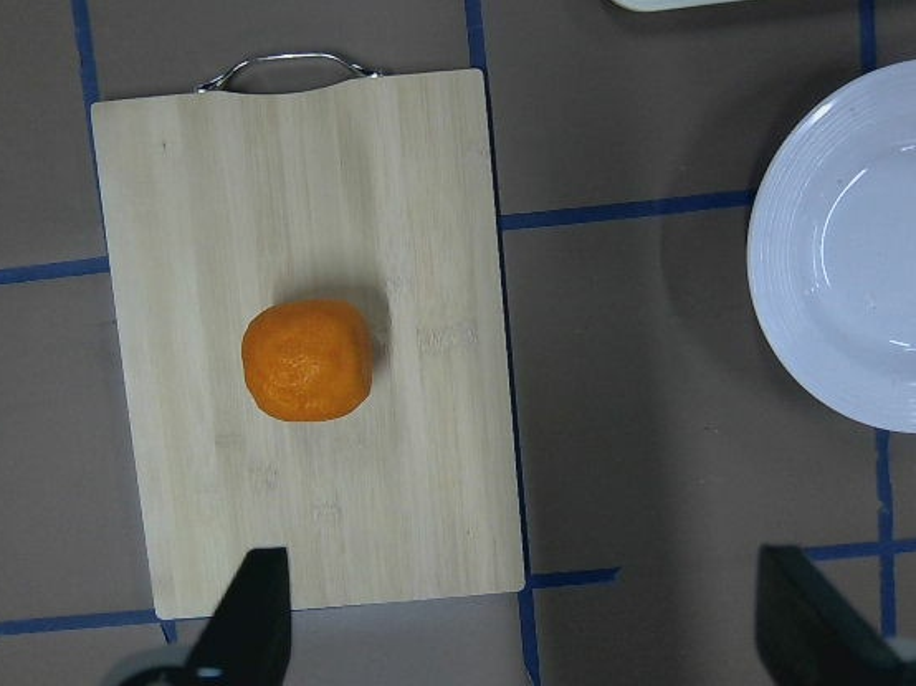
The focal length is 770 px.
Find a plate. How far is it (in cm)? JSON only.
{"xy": [867, 219], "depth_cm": 47.4}
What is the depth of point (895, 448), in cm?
49.7
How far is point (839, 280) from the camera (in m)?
0.476
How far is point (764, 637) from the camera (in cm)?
14.3
